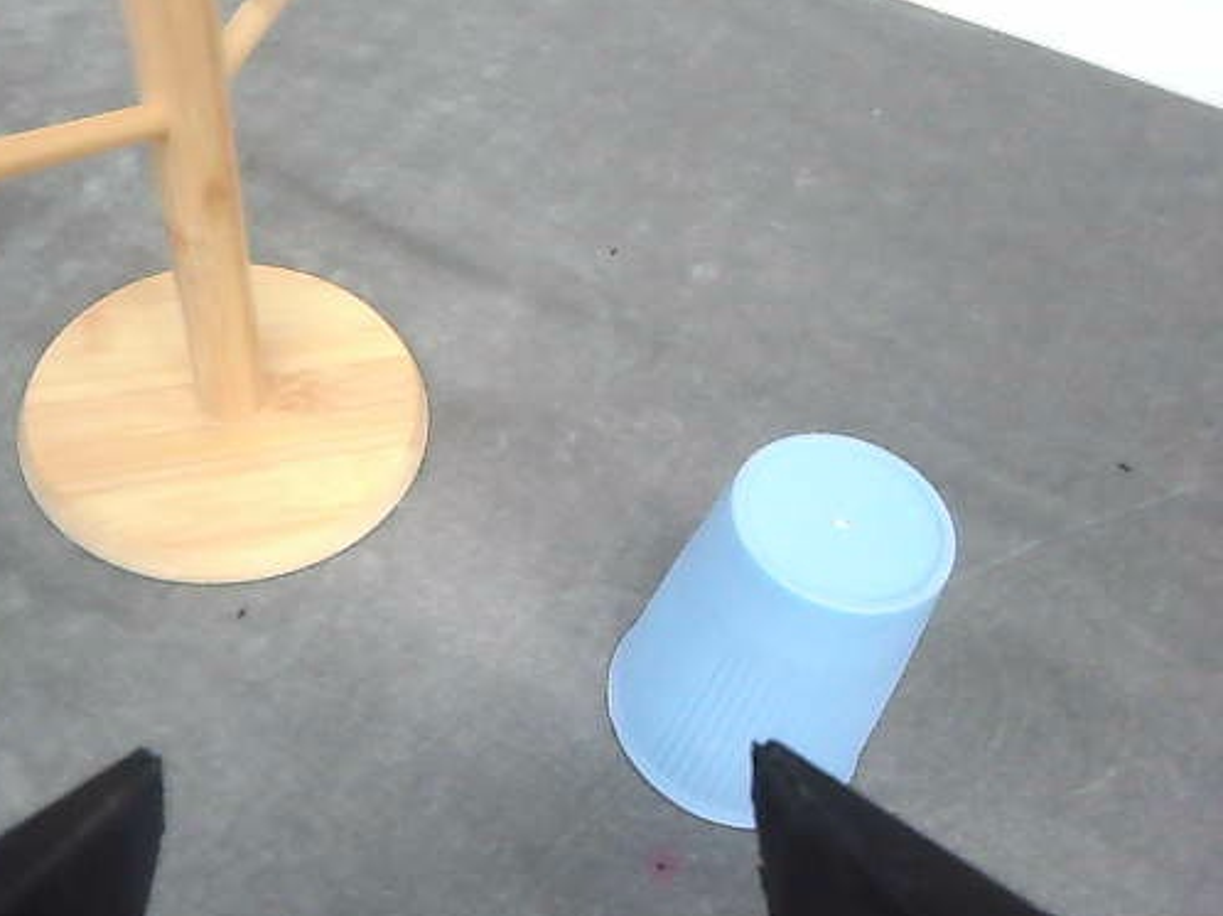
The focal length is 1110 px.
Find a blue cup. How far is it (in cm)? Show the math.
Location: (784, 624)
Edge pixels: (669, 572), (896, 685)
Apparent size = √((896 − 669)² + (685 − 572)²) = 254 px
True size ≈ 6.7 cm
Depth = focal length × true size ÷ apparent size = 1110 × 6.7 ÷ 254 = 29.3 cm
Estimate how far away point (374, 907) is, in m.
0.325
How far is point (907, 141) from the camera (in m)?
0.561
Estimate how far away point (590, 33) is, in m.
0.599
